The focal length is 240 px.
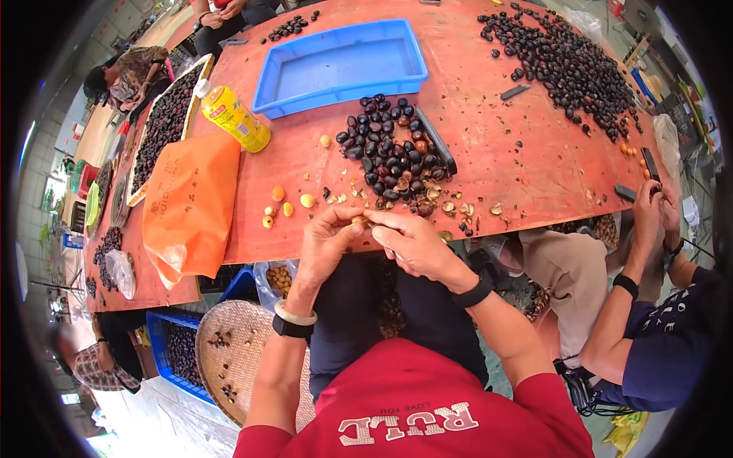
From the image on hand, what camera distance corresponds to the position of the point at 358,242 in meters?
0.385

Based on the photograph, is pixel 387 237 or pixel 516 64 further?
pixel 516 64

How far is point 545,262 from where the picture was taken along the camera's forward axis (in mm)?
366

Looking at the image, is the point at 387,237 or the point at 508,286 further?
the point at 508,286

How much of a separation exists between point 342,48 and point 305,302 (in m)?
0.596

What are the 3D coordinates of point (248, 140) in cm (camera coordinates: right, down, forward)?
(-24.9, -17.0, 40.1)

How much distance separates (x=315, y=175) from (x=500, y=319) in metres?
0.386

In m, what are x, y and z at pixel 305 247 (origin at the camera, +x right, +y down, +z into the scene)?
(-0.091, 0.030, 0.307)

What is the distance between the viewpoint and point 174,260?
321 millimetres

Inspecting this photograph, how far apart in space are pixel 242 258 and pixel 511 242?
0.755 metres

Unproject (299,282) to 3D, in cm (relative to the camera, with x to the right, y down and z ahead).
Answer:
(-9.9, 7.7, 30.1)

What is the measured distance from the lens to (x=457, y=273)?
0.267m

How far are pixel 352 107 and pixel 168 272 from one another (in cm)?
53.4

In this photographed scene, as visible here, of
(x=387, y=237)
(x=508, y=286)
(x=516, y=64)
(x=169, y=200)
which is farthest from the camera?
(x=508, y=286)

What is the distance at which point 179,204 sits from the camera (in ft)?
1.208

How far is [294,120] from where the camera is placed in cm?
45.5

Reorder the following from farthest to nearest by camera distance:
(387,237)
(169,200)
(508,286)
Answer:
(508,286), (169,200), (387,237)

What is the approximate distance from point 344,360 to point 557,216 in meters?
0.478

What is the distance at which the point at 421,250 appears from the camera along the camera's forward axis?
27.5cm

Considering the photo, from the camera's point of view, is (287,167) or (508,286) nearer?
(287,167)

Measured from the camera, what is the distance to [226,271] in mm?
724

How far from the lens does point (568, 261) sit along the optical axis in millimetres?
290

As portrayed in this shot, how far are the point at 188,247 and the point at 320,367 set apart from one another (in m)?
0.337
